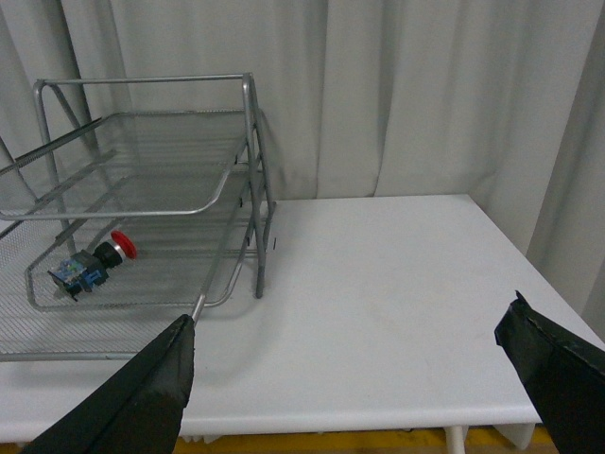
1. What side-to-side motion aligns the claw with the button near (93, 262)? Tell me briefly.
Estimate: 222 millimetres left.
2. Check whether the rack near (256, 203) sits less than 200 millimetres away from the jaw tips. (yes/no)
No
3. Please tell me the depth of the button near (93, 262) as seen from the camera. Tell me briefly.
380 millimetres, roughly.
